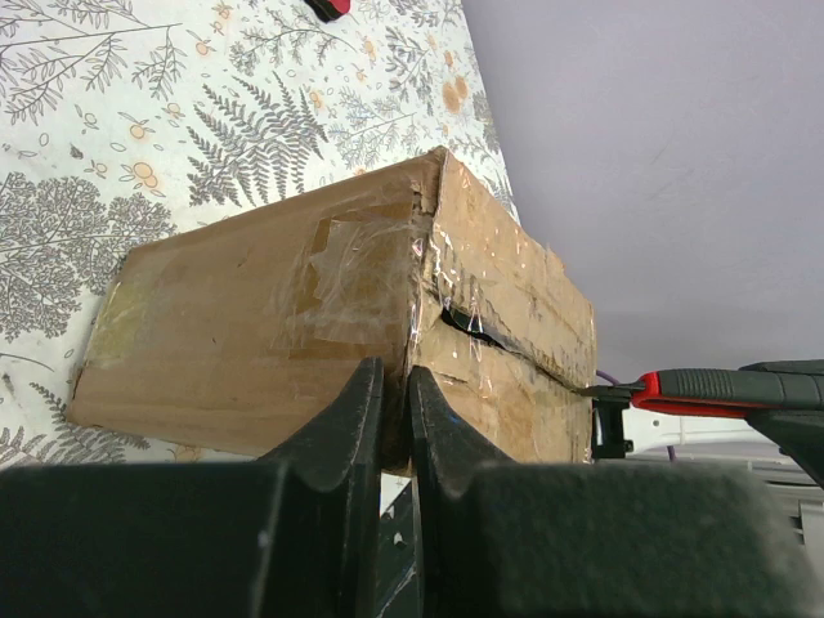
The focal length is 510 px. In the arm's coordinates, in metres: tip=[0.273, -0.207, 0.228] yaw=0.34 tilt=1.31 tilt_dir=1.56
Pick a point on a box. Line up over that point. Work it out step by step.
Box: at (236, 325)
Where the gripper would land: (91, 404)
Error right in the image ≈ -0.007 m (as if seen from straight overhead; perspective puts the point's pixel right of the landing spot)
Error up in the image ≈ 0.024 m
Image right, in the arm's axes = (cos(yaw), sin(yaw)) = (cos(0.34), sin(0.34)) = (0.943, 0.333)
Image up, in the arm's axes = (-sin(yaw), cos(yaw)) = (-0.333, 0.943)
Move = error right · image right + error up · image up = -0.007 · (0.943, 0.333) + 0.024 · (-0.333, 0.943) = (-0.015, 0.020) m
New position = tip + move = (0.273, -0.207) + (-0.015, 0.020) = (0.258, -0.187) m
Distance to move = √((-0.015)² + 0.020²) = 0.025 m
Lined up before moving (within 0.02 m)? 0.025 ≥ 0.02, so no
